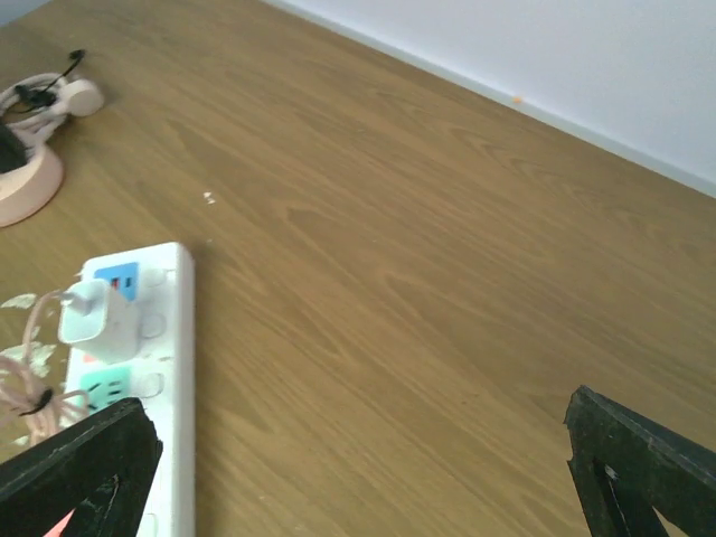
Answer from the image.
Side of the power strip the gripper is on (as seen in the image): right
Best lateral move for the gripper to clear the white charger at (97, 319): right.
